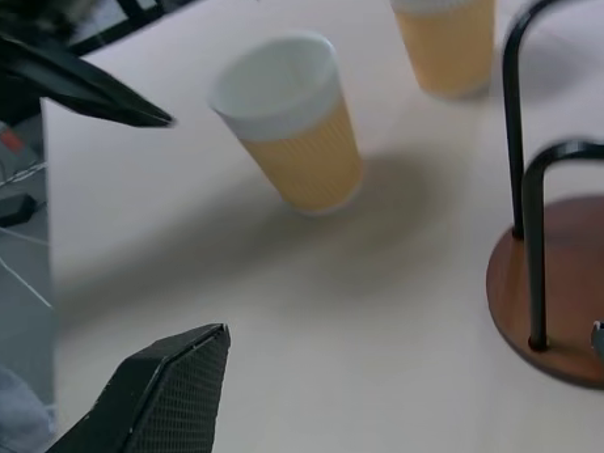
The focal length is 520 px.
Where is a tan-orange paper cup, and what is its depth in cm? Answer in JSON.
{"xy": [288, 138], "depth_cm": 28.1}
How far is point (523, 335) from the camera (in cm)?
23.9
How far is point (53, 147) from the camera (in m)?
0.483
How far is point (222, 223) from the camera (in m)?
0.355
